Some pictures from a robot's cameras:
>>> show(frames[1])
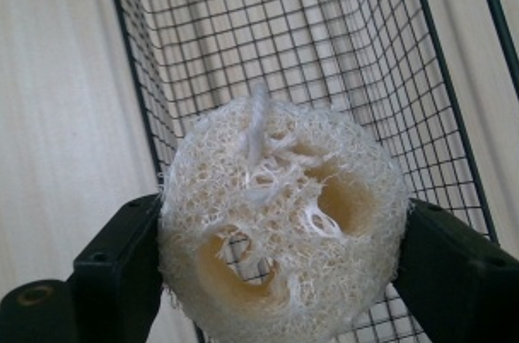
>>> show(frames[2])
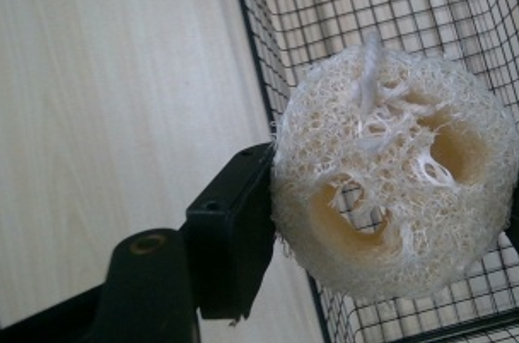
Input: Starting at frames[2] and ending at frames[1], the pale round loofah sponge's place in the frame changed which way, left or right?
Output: left
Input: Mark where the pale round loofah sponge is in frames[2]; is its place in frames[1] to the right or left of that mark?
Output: left
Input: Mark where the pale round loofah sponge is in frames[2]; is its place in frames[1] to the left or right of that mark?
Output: left
